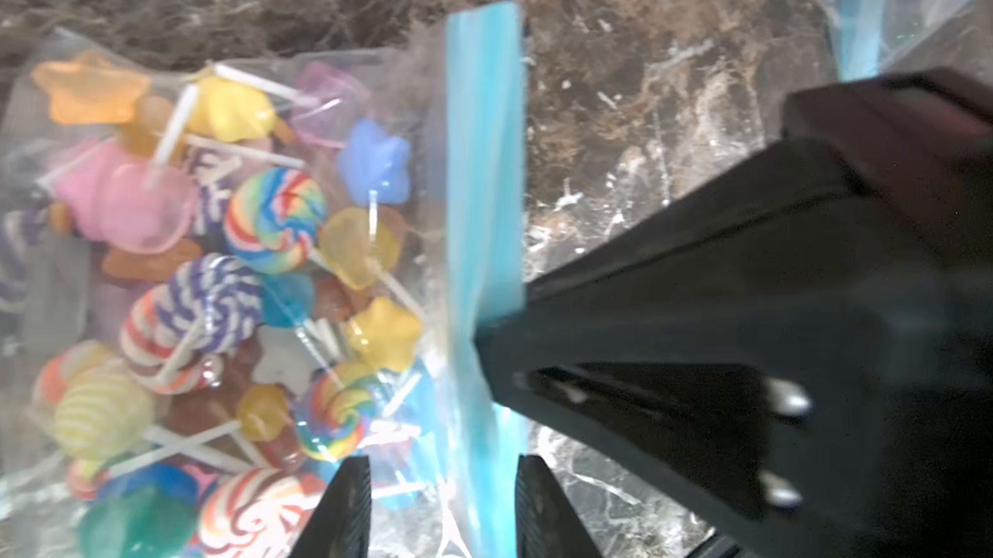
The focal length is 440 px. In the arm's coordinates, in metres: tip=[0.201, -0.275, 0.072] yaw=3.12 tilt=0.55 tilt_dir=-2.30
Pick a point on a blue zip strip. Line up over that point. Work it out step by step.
Blue zip strip: at (481, 170)
Spot straight below the gripper: (390, 400)
Gap right in the picture ≈ 0.008 m
Gap up in the picture ≈ 0.063 m
Picture right, in the arm's axes = (cos(yaw), sin(yaw)) = (cos(3.12), sin(3.12)) = (-1.000, 0.022)
Picture up, in the arm's axes = (-sin(yaw), cos(yaw)) = (-0.022, -1.000)
Move = gap right * picture right + gap up * picture up = 0.008 * (-1.000, 0.022) + 0.063 * (-0.022, -1.000) = (-0.009, -0.063) m
Goal = tip + move = (0.201, -0.275) + (-0.009, -0.063) = (0.192, -0.338) m
Length of the move = sqrt((-0.009)^2 + (-0.063)^2) = 0.064 m
Already lined up (within 0.02 m)? 0.064 >= 0.02, so no
